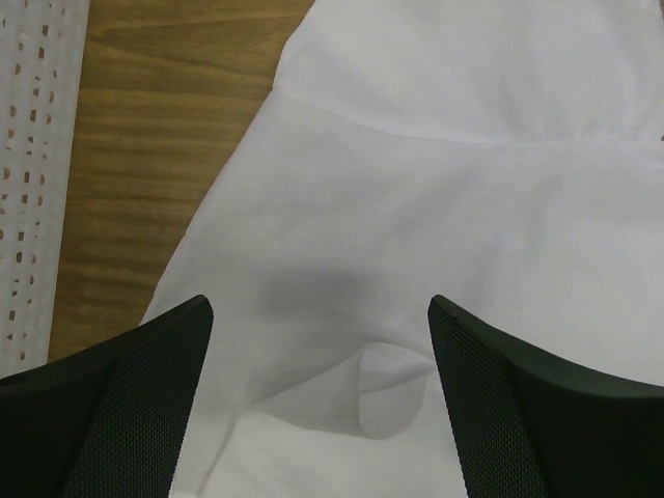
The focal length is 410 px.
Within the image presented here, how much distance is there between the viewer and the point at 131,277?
197mm

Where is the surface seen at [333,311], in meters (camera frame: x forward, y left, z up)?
(0.199, 0.001, -0.028)

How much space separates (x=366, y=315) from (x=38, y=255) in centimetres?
15.2

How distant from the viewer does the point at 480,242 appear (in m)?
0.20

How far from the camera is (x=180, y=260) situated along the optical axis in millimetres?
196

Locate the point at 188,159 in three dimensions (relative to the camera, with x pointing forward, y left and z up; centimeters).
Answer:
(19.2, 6.9, 4.5)

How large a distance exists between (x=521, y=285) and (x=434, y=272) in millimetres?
44

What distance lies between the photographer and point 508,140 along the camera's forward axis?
0.19 meters

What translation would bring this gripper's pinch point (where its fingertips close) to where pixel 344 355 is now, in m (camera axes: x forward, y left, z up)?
(0.052, -0.011, -0.031)

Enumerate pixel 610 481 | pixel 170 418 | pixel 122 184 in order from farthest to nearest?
pixel 122 184 > pixel 170 418 > pixel 610 481

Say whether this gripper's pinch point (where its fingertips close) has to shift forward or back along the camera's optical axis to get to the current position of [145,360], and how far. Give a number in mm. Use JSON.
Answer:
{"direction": "back", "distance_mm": 50}

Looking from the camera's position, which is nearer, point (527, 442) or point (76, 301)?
point (527, 442)

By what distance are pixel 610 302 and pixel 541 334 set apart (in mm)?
38

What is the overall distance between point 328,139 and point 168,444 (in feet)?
0.46

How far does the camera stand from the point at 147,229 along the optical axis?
0.20 metres

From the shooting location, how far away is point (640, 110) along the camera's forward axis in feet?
0.62

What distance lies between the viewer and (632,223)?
0.640ft

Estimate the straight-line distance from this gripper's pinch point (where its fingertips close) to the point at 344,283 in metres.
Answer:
0.05

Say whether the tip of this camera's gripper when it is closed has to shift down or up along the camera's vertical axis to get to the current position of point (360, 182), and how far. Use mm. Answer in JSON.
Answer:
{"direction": "up", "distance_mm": 53}

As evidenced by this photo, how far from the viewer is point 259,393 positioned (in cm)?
20.2

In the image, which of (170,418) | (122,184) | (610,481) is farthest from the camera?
(122,184)

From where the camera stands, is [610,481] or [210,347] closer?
[610,481]

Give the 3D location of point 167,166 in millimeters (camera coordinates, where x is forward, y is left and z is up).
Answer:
(192, 80, 42)

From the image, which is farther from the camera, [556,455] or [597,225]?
[597,225]

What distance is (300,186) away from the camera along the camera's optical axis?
19.3 cm

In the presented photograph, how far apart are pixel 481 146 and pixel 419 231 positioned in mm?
50
